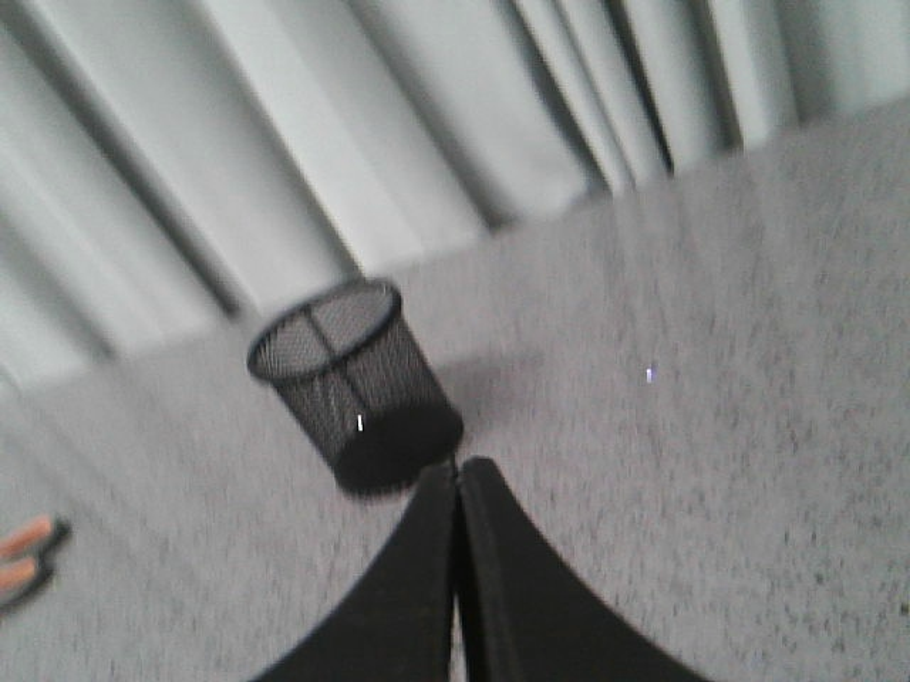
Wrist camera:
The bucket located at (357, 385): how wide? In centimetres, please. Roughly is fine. 7
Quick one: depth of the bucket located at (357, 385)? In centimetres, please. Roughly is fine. 34
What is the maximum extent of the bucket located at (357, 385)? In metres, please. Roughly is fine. 0.12
